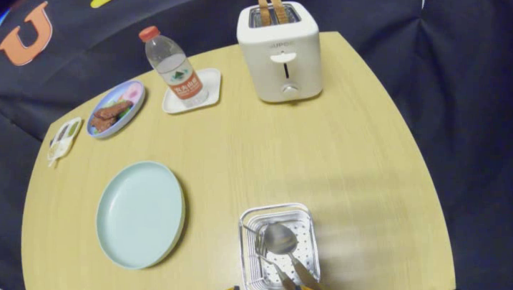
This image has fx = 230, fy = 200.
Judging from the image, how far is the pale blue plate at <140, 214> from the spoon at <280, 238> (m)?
0.264 m.
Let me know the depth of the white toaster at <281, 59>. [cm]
33.6 cm.
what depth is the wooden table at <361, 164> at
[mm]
340 mm.
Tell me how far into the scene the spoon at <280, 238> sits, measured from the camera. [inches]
10.0 in.
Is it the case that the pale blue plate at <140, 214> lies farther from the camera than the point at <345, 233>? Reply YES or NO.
YES.
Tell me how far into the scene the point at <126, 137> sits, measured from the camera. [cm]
50.4 cm.
